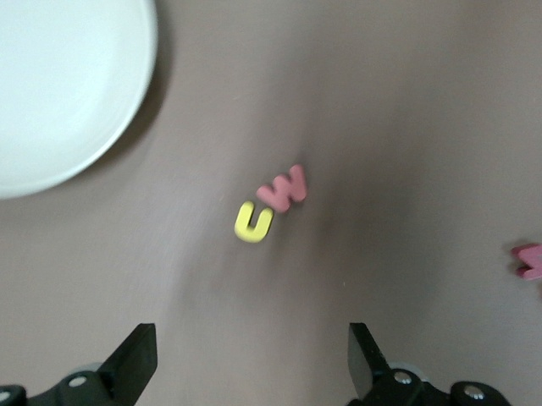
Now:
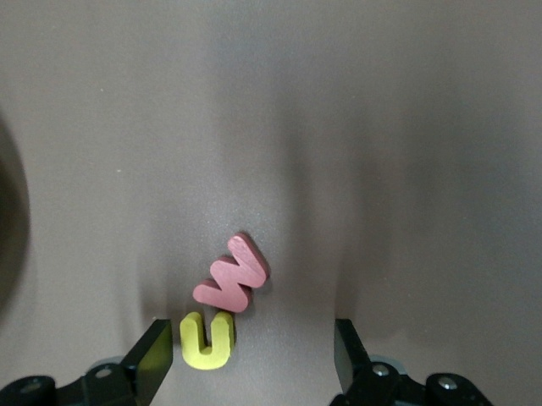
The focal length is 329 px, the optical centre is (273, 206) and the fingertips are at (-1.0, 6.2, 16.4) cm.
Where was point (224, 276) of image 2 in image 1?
[280, 186]
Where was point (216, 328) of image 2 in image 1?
[262, 216]
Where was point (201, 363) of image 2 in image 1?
[244, 235]
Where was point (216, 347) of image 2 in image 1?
[257, 229]
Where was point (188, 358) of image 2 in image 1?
[237, 229]
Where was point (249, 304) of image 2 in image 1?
[285, 210]
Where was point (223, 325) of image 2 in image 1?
[267, 216]
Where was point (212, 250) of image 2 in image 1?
[277, 170]
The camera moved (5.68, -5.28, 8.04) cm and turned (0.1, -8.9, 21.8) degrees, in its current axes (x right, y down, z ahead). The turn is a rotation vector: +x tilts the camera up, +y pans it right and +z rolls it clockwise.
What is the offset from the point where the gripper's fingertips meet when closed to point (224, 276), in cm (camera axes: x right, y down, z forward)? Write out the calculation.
In image 1: (280, 186)
Lens distortion: small
With the camera's turn undone = (280, 186) rotated by (-0.1, 8.9, -21.8) degrees = (322, 175)
Shift in y = 175 - 276 = -101 px
Pixels from centre = 175 - 206 = -31 px
Depth = (focal length × move down - pixels from centre × move ahead) / shift = (329 × (-5.28) - (-31) × 8.04) / (-101) = (-1737.12 - (-249.24)) / (-101) = -1487.88 / (-101) = 14.7 cm
Right of the camera = (x - centre x) × depth / focal length = (224 - 273) × 14.7 / 329 = -2.2 cm
Down from the camera = (y - centre y) × depth / focal length = (276 - 206) × 14.7 / 329 = 3.1 cm
Offset = (right, down, depth) - fingertips = (-2.2, 3.1, 14.7) - (-1.0, 6.2, 16.4) = (-1.2, -3.1, -1.7) cm
If I closed now, would that point be between the fingertips? no
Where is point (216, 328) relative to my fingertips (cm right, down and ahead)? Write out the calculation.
In image 1: (262, 216)
Lens distortion: small
With the camera's turn undone = (262, 216) rotated by (-0.1, 8.9, -21.8) degrees = (317, 210)
Shift in y = 210 - 328 = -118 px
Pixels from centre = 210 - 206 = 4 px
Depth = (focal length × move down - pixels from centre × move ahead) / shift = (329 × (-5.28) - 4 × 8.04) / (-118) = (-1737.12 - 32.16) / (-118) = -1769.28 / (-118) = 15.0 cm
Right of the camera = (x - centre x) × depth / focal length = (216 - 273) × 15.0 / 329 = -2.6 cm
Down from the camera = (y - centre y) × depth / focal length = (328 - 206) × 15.0 / 329 = 5.6 cm
Offset = (right, down, depth) - fingertips = (-2.6, 5.6, 15.0) - (-1.0, 6.2, 16.4) = (-1.6, -0.6, -1.4) cm
If I closed now, would that point be between the fingertips? yes
